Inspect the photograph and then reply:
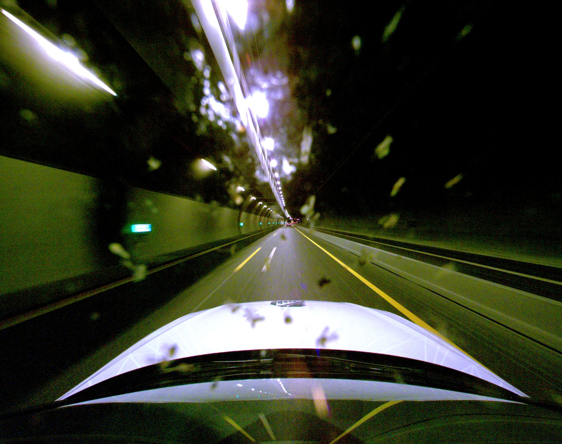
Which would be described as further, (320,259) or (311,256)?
(311,256)

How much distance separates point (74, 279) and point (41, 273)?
2.32 ft

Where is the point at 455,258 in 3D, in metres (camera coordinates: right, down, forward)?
(6.73, 1.48, 8.30)

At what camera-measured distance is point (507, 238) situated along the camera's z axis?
992cm

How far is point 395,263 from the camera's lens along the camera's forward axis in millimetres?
6067

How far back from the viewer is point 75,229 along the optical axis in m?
6.32

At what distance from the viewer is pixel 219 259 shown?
902 cm

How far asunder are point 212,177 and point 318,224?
60656 millimetres

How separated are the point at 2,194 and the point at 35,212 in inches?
29.2

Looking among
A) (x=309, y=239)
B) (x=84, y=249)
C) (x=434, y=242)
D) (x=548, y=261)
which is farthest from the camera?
(x=309, y=239)

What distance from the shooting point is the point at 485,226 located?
1110 centimetres

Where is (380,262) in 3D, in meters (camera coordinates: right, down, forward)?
(3.17, 1.35, 6.97)

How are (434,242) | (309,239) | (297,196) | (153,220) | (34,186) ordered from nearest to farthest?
(34,186), (153,220), (434,242), (309,239), (297,196)

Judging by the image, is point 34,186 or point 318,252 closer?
point 34,186

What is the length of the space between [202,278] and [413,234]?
17145 mm

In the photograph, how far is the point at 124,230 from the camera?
8235mm

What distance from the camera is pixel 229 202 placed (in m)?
21.2

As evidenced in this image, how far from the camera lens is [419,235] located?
53.8 ft

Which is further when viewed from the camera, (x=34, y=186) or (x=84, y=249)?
(x=84, y=249)

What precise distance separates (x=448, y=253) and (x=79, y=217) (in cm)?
1415

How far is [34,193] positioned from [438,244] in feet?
57.3

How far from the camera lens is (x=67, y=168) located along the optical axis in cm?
582

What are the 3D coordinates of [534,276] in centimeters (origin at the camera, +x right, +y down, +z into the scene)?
(671, 146, 565)
